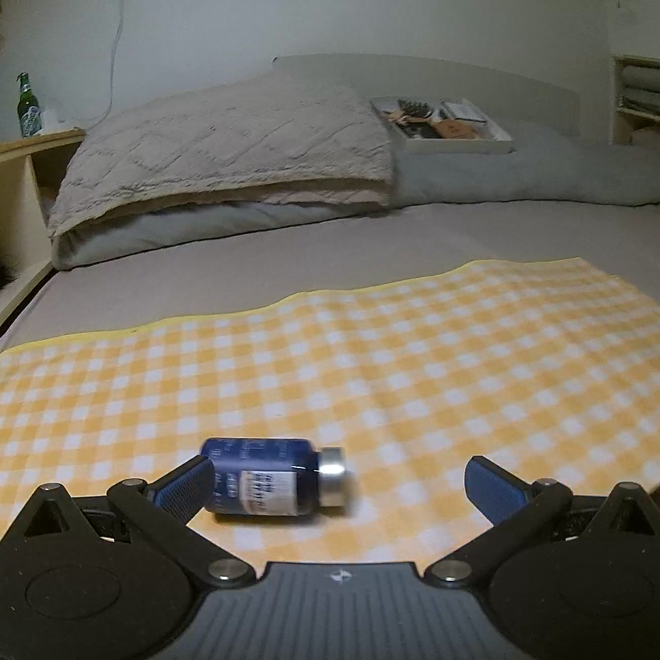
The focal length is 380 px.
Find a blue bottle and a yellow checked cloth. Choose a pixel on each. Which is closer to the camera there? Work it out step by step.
Blue bottle: at (263, 477), depth ~ 21.7 cm
Yellow checked cloth: at (550, 369), depth ~ 33.6 cm
Depths: 21.7 < 33.6
Closer: blue bottle
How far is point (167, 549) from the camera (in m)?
0.064
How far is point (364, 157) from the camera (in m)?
0.646
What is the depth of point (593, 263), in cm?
54.6
